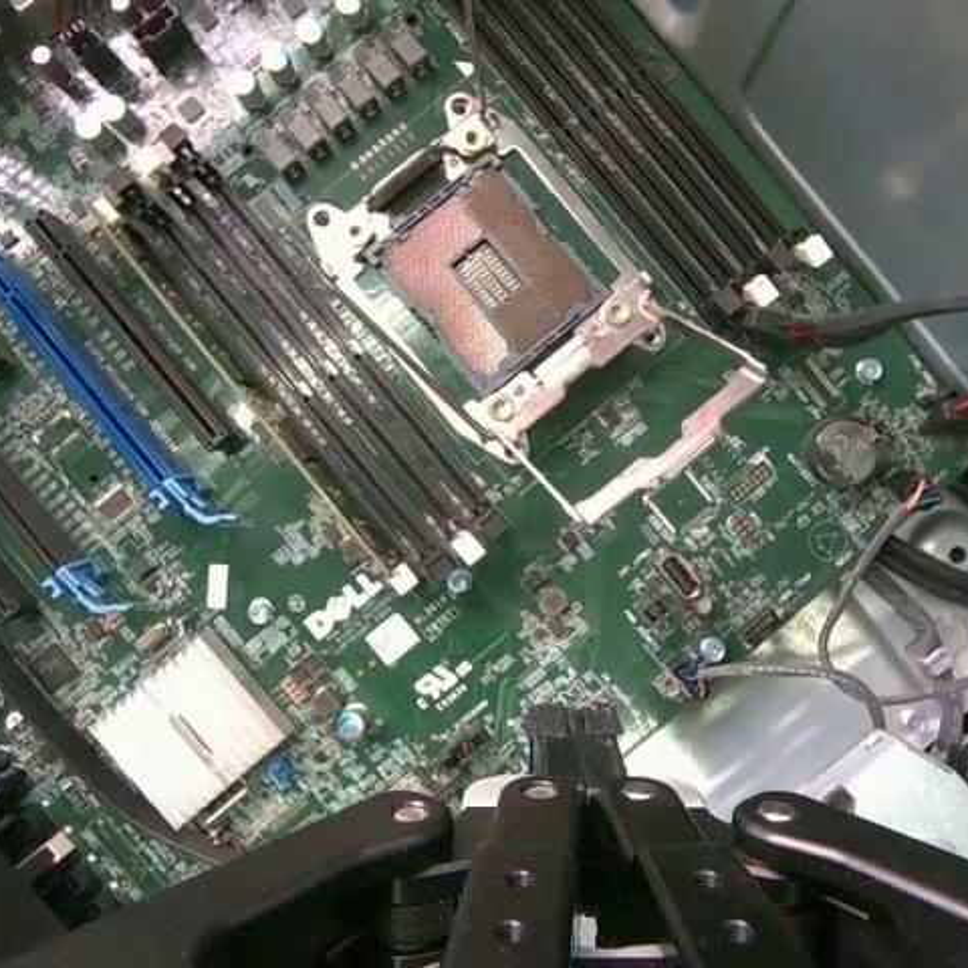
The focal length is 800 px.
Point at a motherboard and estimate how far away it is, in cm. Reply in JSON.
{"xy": [345, 428], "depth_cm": 24.6}
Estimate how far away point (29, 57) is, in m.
0.25
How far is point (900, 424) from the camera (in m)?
0.25
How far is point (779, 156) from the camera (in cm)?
24.5
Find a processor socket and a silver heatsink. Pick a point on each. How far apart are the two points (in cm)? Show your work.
Processor socket: pixel (476, 263), depth ≈ 24.8 cm
Silver heatsink: pixel (198, 724), depth ≈ 23.5 cm
Difference in the image plane ≈ 16.3 cm
Depth difference = 24.8 - 23.5 = 1.3 cm
Straight-line distance = √(difference in the image plane² + depth difference²) = √(16.3² + 1.3²) = 16.4 cm
